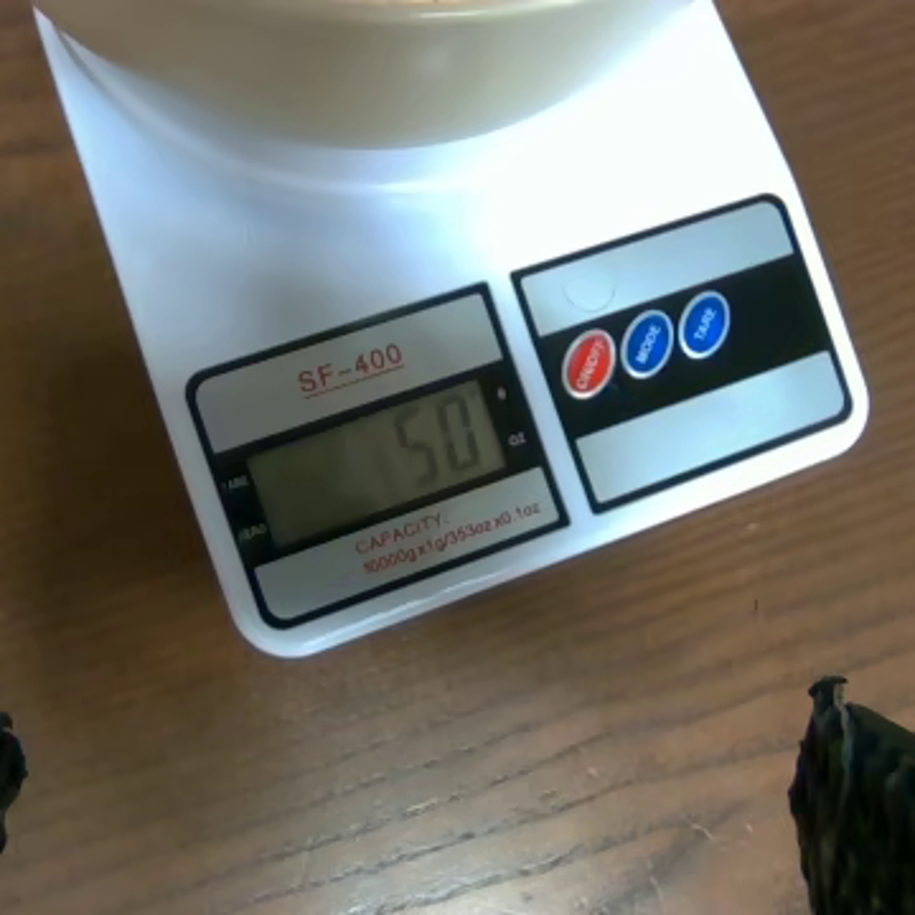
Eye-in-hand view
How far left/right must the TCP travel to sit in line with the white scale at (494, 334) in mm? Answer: 18 right
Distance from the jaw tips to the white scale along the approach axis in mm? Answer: 98
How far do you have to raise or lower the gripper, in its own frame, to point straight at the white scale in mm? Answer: 19 up
